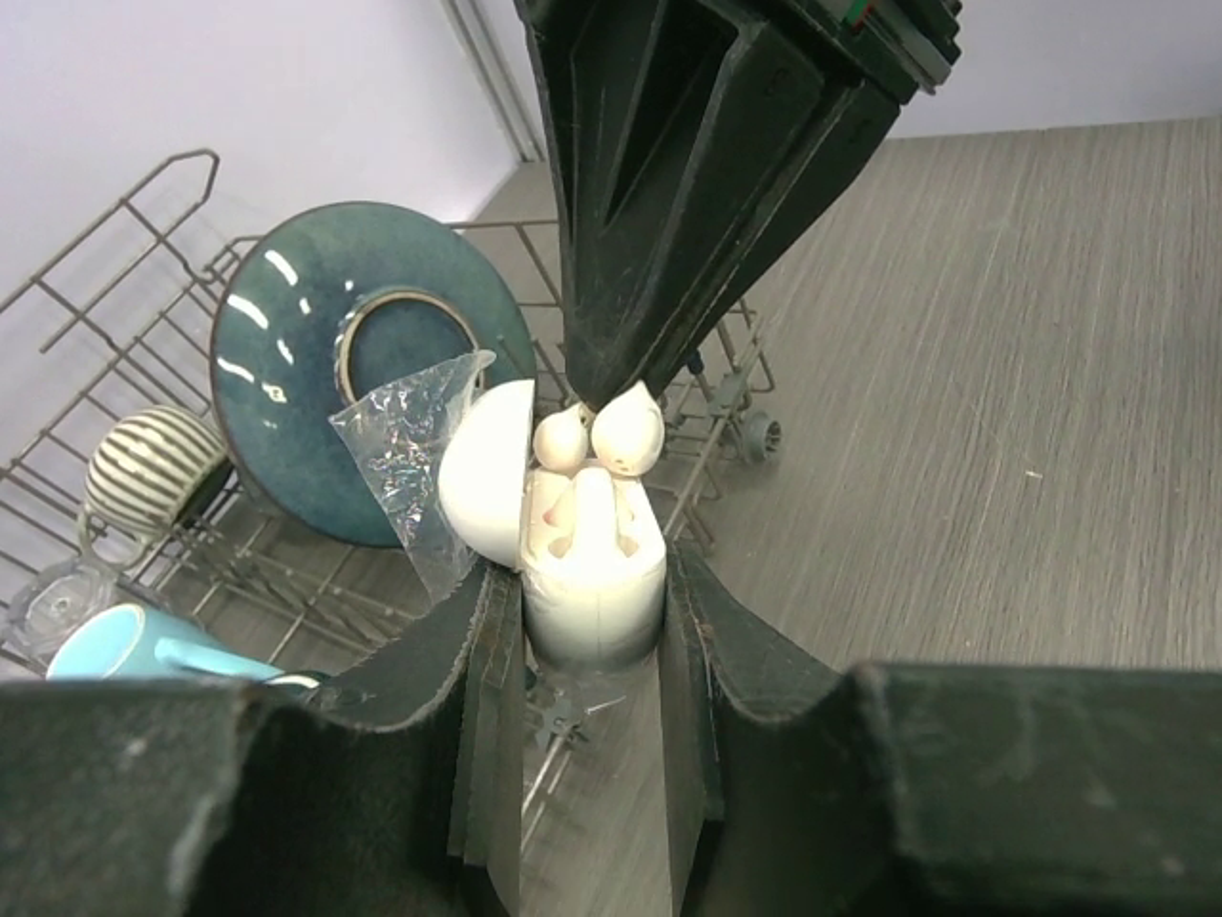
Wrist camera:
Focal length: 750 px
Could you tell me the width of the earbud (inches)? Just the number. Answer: 0.6
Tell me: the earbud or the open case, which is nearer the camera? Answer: open case
